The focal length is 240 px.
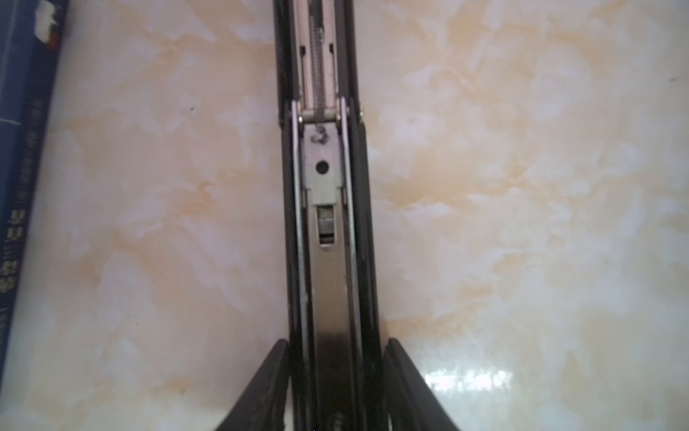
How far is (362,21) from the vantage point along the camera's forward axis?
0.096 m

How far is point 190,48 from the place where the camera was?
98 millimetres

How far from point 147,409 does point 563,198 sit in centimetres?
18.7

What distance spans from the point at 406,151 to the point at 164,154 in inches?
3.88

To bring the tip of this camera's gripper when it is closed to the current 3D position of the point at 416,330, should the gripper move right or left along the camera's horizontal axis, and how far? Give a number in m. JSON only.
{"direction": "right", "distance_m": 0.033}

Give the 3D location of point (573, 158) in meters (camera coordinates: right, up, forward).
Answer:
(0.092, 0.020, 0.094)

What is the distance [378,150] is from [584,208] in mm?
83

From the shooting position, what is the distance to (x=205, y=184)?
99 mm

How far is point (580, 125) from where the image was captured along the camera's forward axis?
3.68 inches

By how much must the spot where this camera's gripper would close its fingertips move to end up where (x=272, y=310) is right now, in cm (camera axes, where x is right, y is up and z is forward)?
(-2.5, 1.4, 0.5)

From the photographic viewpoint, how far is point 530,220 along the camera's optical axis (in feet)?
0.310

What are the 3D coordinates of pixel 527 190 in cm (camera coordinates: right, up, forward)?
(7.5, 0.9, 9.5)

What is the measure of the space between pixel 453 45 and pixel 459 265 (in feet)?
0.266

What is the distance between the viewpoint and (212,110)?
0.323 feet

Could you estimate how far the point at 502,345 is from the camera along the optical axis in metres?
0.096

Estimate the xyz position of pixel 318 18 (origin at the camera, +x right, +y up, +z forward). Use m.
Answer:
(-0.006, 0.065, 0.086)

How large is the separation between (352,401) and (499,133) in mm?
108

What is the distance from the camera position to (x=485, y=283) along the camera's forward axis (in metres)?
0.096

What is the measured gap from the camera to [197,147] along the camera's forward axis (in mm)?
99

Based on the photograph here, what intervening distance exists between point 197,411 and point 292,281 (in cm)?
7.2

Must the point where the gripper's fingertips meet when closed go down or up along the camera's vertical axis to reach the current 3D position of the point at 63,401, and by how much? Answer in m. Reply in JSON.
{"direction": "down", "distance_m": 0.024}

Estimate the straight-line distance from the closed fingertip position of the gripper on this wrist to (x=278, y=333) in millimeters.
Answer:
24
